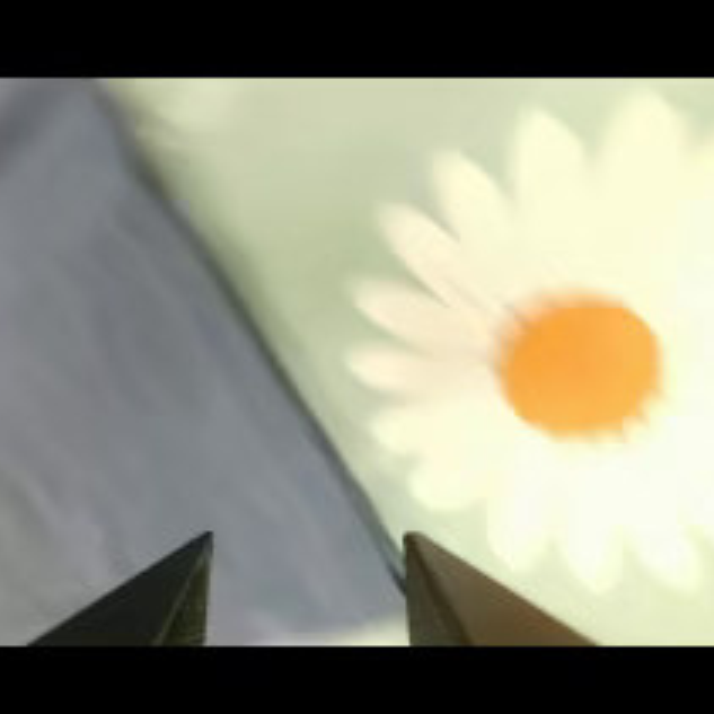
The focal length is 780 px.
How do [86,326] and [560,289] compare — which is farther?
[86,326]

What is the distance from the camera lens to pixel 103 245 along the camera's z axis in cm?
26.5

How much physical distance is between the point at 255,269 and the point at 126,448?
10.2 centimetres

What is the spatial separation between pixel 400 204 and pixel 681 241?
0.225 feet

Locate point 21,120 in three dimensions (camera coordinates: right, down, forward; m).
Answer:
(-0.114, -0.081, 0.263)

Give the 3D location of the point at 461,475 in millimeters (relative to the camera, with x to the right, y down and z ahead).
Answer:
(30, 34, 226)

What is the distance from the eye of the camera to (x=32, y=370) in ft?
1.000

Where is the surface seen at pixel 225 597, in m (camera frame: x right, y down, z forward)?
(-0.051, 0.094, 0.295)

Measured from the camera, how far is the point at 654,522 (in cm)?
20.4

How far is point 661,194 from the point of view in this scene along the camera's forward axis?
0.179 metres

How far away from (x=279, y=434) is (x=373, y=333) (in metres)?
0.054

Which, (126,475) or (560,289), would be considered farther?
(126,475)

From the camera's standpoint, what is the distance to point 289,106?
0.709ft

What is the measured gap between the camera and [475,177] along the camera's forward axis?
0.198 meters

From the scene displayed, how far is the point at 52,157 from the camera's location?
26.3cm

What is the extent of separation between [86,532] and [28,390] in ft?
0.218

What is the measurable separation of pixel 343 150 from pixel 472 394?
7.5 cm

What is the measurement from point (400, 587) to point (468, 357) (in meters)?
0.086

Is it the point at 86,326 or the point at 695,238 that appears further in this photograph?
the point at 86,326

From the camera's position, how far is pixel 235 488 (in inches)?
10.74

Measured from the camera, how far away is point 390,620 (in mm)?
259
